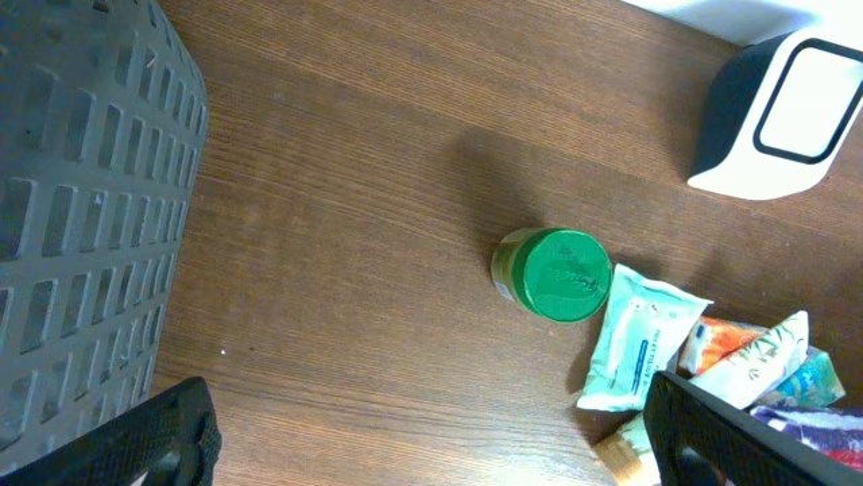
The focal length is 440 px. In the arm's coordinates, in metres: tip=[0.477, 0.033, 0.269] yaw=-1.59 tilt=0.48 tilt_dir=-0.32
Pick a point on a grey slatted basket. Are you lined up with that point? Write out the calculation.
Grey slatted basket: pixel (81, 203)
Where the gripper would land: (381, 283)
Error right in the picture ≈ -0.130 m
Error up in the picture ≈ 0.050 m
Picture right, in the arm's axes = (cos(yaw), sin(yaw)) = (cos(-1.59), sin(-1.59)) = (-0.019, -1.000)
Picture up, in the arm's axes = (-sin(yaw), cos(yaw)) = (1.000, -0.019)
Move = error right · picture right + error up · picture up = -0.130 · (-0.019, -1.000) + 0.050 · (1.000, -0.019) = (0.052, 0.129) m
Target = tip + move = (0.477, 0.033) + (0.052, 0.129) = (0.529, 0.162) m
Length of the move = √(0.052² + 0.129²) = 0.139 m
Lined up (within 0.02 m)? 0.139 ≥ 0.02, so no
